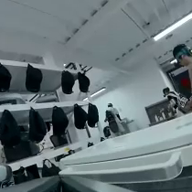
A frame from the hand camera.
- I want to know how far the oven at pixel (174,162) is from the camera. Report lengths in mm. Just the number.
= 170
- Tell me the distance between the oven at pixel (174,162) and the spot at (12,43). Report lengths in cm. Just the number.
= 231.3
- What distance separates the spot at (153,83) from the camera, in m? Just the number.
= 4.744
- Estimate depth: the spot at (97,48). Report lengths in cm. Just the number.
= 336.3
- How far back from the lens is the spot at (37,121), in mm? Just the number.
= 963
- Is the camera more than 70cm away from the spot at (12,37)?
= yep
